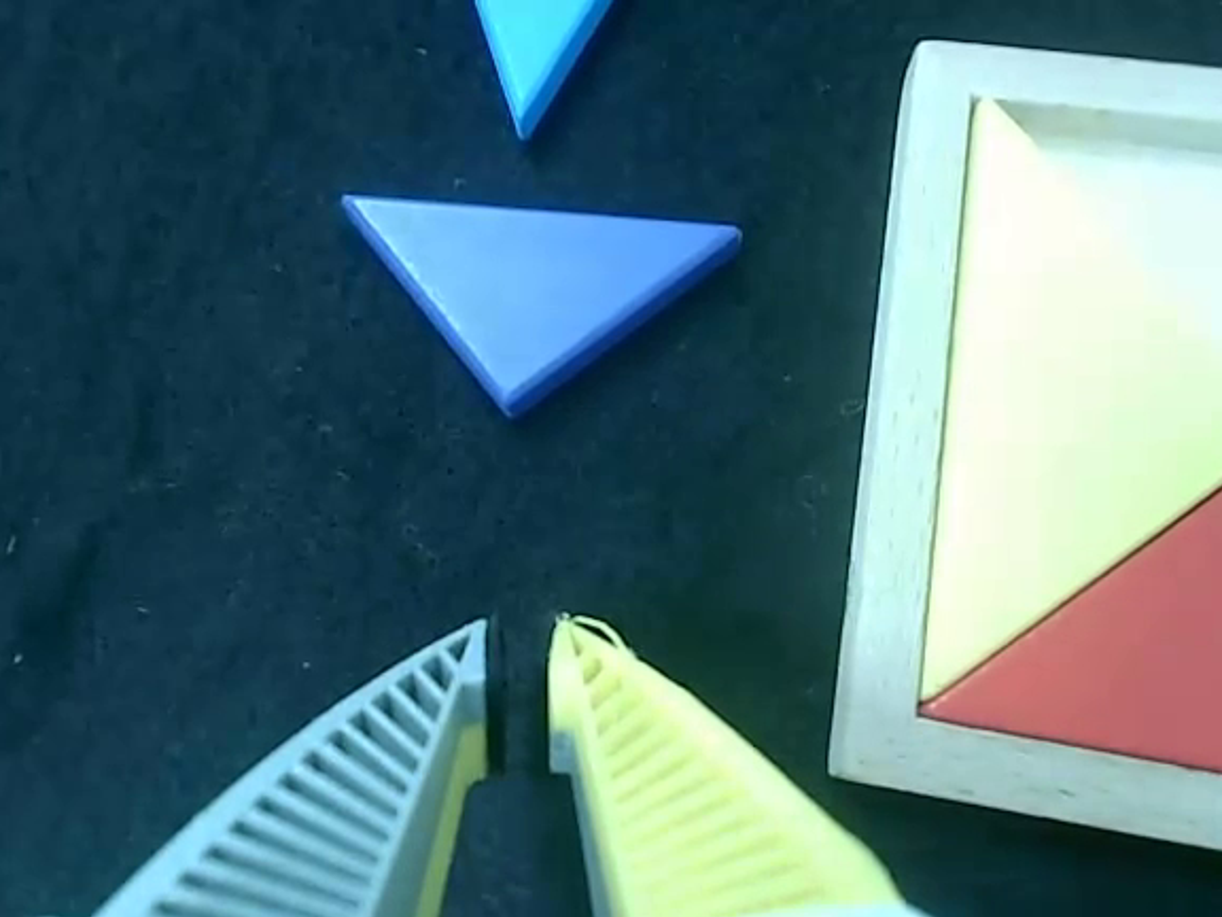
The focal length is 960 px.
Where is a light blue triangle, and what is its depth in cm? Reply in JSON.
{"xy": [535, 47], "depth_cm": 16.4}
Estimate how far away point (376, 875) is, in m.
0.08
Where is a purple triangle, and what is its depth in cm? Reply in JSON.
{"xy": [535, 287], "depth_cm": 15.1}
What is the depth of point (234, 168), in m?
0.17
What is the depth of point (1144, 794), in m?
0.13
